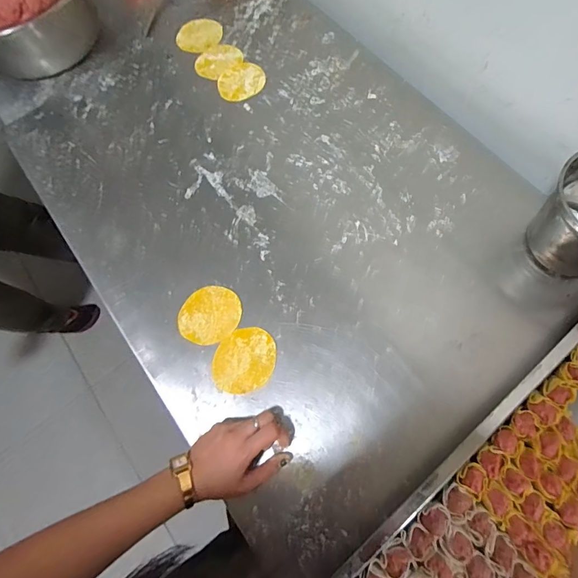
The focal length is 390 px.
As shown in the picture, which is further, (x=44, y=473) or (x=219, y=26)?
(x=44, y=473)

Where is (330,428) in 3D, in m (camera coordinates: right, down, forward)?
(0.056, 0.173, 0.495)

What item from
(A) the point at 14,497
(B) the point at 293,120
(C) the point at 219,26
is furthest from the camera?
(A) the point at 14,497

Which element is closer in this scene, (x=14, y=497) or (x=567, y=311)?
(x=567, y=311)

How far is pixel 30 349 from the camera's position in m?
1.435

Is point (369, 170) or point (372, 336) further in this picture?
point (369, 170)

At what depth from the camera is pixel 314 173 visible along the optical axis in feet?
1.991

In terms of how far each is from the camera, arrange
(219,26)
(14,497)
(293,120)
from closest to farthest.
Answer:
(293,120) < (219,26) < (14,497)

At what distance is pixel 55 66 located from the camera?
751mm

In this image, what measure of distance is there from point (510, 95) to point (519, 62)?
0.044 metres

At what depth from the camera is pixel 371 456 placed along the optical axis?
0.477m

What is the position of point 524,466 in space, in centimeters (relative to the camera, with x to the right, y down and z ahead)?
(26.5, 19.8, 41.3)

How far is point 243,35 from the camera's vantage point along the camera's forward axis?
0.720 metres

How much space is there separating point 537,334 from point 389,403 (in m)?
0.224

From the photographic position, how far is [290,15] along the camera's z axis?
0.718 metres

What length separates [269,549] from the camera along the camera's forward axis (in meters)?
0.467

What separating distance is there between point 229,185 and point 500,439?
51.7cm

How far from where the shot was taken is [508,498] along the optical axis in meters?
0.409

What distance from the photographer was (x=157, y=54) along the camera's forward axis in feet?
2.392

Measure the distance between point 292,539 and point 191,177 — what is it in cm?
52.2

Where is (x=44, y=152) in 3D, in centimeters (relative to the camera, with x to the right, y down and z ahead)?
(-40.2, -23.4, 70.4)

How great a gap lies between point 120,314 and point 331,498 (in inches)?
14.68

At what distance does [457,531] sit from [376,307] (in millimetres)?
266
